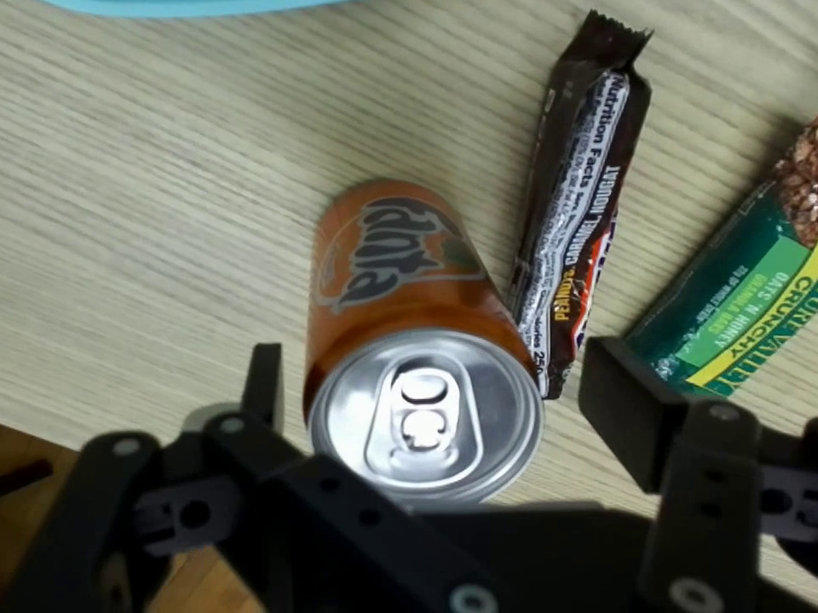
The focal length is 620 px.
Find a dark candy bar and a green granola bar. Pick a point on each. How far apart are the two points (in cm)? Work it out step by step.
Dark candy bar: at (577, 213), depth ≈ 20.0 cm
Green granola bar: at (746, 306), depth ≈ 21.5 cm
Gap across the image ≈ 7.1 cm
Depth gap = 21.5 - 20.0 = 1.5 cm
Total distance = sqrt(gap across the image^2 + depth gap^2) = sqrt(7.1^2 + 1.5^2) = 7.3 cm
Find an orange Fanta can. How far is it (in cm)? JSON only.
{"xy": [398, 255], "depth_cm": 16.5}
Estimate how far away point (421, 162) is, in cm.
21.9
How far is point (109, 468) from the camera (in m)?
0.105
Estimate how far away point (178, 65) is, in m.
0.206
